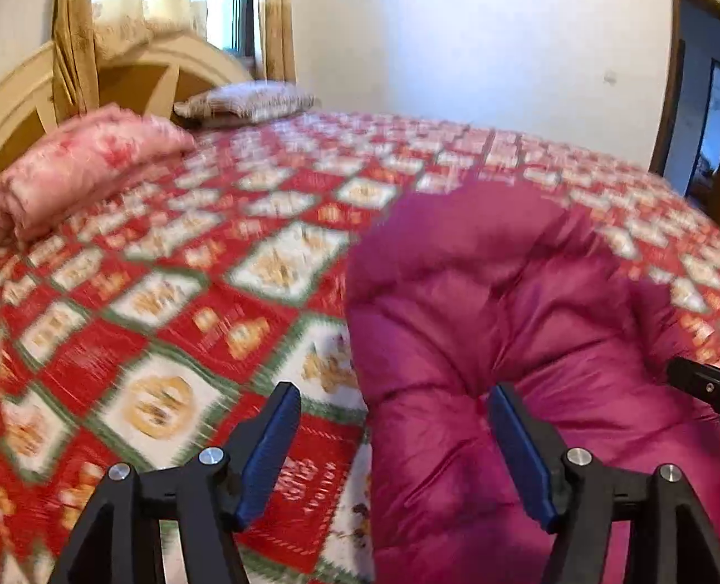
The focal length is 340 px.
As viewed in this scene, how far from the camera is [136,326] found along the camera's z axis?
0.822 feet

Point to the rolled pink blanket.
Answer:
(77,169)

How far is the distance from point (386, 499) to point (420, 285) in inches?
4.12

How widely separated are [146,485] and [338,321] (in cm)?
21.9

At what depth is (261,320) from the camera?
0.893 ft

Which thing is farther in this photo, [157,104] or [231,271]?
[157,104]

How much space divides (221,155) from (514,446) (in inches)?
34.49

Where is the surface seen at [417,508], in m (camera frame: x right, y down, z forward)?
(0.019, 0.077, 0.103)

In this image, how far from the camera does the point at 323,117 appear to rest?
1.298 m

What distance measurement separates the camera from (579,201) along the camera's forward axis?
521 mm

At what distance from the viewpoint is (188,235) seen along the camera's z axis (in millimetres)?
399

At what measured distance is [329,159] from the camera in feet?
2.171

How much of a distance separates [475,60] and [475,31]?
207mm

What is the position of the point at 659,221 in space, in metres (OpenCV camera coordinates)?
(0.604, -0.150, 0.491)

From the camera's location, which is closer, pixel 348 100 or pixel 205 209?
pixel 205 209

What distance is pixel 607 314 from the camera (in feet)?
0.523

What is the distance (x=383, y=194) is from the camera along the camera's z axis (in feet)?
1.677

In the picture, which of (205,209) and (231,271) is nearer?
(231,271)
